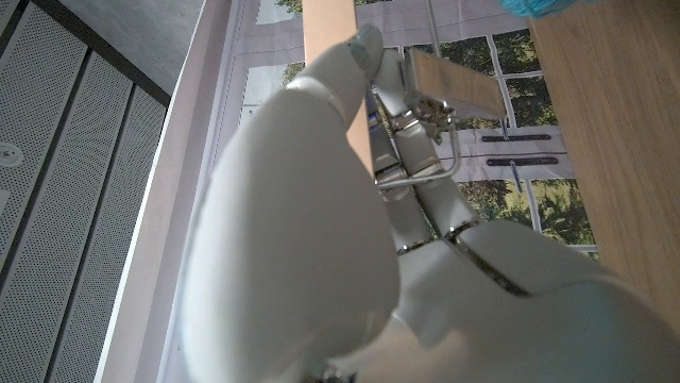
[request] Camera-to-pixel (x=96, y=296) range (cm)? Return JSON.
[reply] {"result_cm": 98.2}
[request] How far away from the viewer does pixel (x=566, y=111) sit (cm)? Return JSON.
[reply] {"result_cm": 43.6}
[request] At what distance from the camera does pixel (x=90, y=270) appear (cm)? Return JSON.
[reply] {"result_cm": 97.5}
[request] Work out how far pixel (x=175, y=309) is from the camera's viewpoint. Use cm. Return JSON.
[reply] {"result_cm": 47.4}
